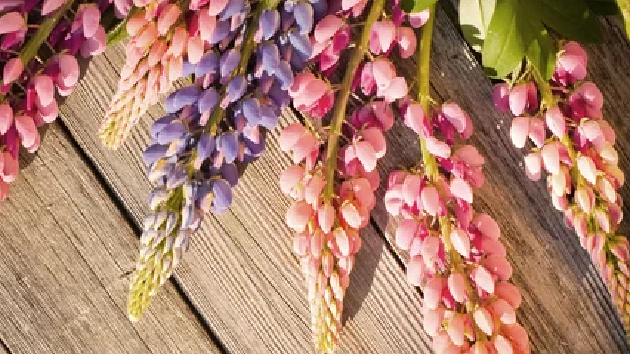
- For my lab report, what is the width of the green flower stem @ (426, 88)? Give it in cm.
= 0.6
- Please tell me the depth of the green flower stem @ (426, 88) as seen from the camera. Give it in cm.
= 78.3
